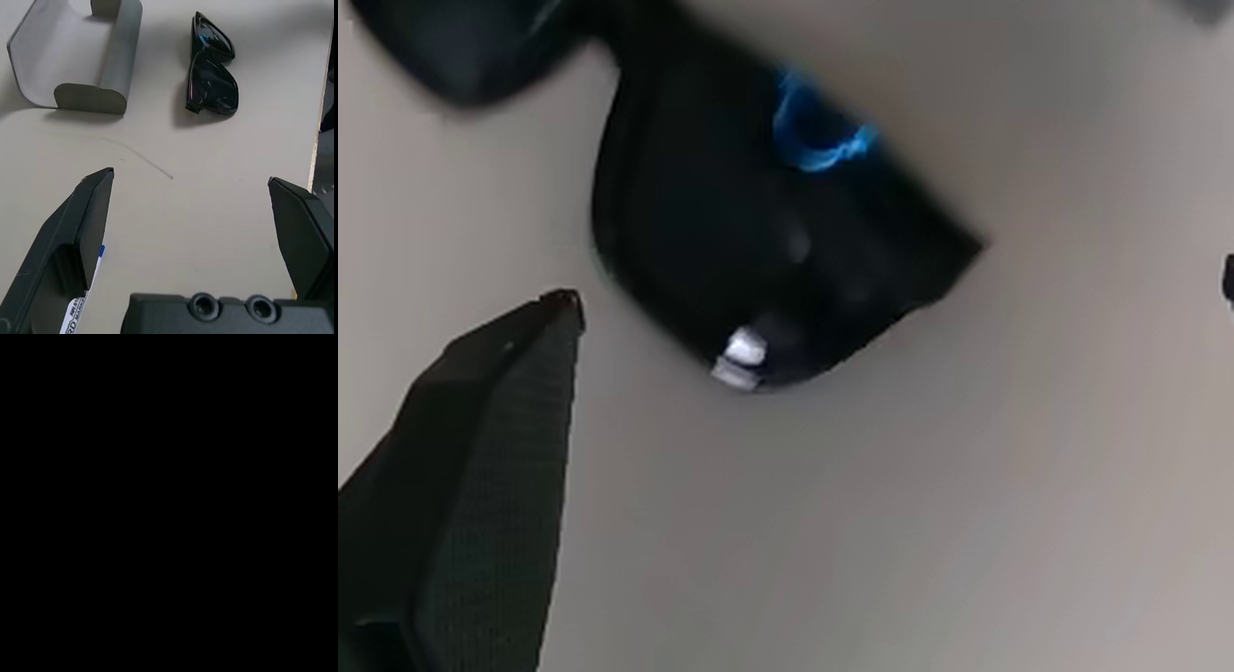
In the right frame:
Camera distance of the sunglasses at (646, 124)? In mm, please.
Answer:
204 mm
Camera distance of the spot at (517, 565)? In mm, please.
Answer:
104 mm
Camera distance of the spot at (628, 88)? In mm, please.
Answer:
205 mm
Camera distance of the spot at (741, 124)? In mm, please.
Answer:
198 mm
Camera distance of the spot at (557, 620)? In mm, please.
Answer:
214 mm
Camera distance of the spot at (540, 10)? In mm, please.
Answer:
208 mm
